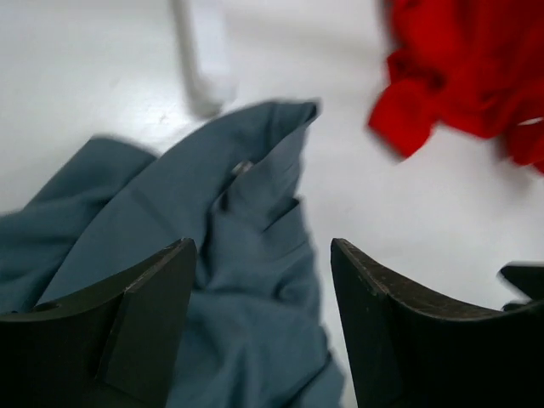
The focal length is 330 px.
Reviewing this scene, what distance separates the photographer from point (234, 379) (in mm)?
223

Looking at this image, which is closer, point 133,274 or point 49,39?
point 133,274

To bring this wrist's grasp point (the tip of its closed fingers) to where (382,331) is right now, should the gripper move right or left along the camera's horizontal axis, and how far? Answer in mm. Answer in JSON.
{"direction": "right", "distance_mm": 31}

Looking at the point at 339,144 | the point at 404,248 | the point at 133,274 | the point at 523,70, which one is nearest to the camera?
the point at 133,274

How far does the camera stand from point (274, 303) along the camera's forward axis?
0.249 meters

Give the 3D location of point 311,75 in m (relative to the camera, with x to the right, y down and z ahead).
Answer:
(0.037, -0.133, 0.330)

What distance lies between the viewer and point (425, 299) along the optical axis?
3.07 inches

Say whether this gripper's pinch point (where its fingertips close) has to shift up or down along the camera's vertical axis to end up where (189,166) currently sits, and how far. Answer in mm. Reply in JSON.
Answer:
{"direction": "up", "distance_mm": 46}

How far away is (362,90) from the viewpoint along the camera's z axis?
0.361 meters

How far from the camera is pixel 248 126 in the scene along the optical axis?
27.4 cm

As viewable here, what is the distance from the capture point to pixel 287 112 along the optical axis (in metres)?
0.289

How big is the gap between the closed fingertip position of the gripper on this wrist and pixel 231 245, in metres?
0.077

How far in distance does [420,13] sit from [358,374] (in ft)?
1.432

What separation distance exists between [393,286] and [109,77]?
0.804 feet

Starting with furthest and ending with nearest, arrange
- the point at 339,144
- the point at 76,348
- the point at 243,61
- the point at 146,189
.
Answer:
the point at 339,144 → the point at 243,61 → the point at 146,189 → the point at 76,348

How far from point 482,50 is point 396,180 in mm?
247

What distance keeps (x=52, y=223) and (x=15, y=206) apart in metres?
0.036

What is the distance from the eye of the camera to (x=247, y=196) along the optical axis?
235mm

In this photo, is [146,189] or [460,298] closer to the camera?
[146,189]

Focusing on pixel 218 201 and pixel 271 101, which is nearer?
pixel 218 201

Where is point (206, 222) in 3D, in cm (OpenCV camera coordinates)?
(-4.6, 0.9, 22.5)

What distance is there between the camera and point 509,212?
48.1 centimetres

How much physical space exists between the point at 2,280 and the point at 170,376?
0.436 feet

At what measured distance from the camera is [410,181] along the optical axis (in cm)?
38.5

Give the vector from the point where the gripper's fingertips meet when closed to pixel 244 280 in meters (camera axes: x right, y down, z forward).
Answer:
(-0.015, 0.034, 0.083)

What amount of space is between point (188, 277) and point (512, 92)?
50.6 centimetres

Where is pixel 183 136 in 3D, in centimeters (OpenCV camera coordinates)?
(-7.2, -5.7, 26.3)
